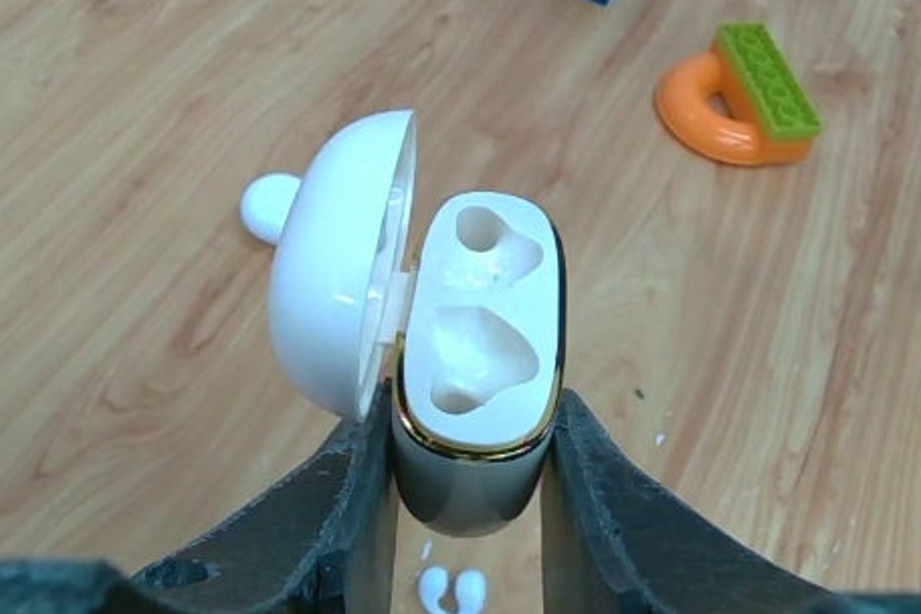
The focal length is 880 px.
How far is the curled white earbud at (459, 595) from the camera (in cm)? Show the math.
True span: about 2.7 cm
Opposite edges: (421, 595), (485, 595)
Span in the image = 485 - 421 = 64 px
Distance from the camera = focal length * true span / span in the image = 880 * 2.7 / 64 = 37.1 cm
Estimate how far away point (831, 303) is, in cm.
48.6
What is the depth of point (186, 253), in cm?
45.0
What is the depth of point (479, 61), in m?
0.56
